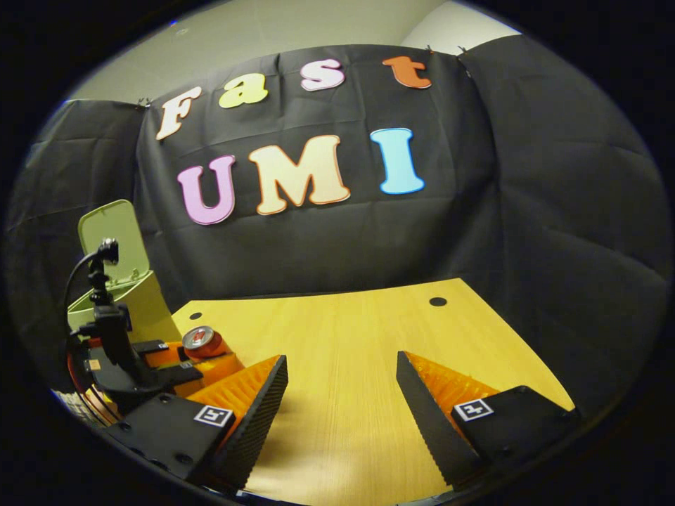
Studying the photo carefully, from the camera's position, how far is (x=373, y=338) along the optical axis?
496 mm

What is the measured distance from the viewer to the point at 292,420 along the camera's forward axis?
277mm

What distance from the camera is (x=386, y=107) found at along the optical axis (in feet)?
2.40

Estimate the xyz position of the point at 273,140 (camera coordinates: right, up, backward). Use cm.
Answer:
(-24.1, 49.9, -76.9)

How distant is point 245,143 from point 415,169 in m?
0.66

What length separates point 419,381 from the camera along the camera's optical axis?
0.10 metres

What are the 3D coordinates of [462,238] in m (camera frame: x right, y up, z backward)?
(0.478, 0.075, -0.798)

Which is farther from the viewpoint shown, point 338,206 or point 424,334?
point 338,206

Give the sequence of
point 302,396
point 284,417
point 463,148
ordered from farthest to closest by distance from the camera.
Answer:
point 463,148, point 302,396, point 284,417

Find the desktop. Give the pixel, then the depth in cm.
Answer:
[354,336], 51.1 cm

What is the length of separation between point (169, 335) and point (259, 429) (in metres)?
0.40

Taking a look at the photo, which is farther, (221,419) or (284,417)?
(284,417)

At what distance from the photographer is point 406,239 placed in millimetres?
807

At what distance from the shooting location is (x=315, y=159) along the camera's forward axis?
774mm

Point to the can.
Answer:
[204,340]

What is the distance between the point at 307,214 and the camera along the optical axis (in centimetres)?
80.7

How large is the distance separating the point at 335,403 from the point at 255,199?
2.538ft

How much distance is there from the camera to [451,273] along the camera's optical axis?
823 mm

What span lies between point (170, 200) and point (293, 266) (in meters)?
0.67

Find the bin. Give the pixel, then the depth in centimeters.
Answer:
(153, 309), 30.3 centimeters
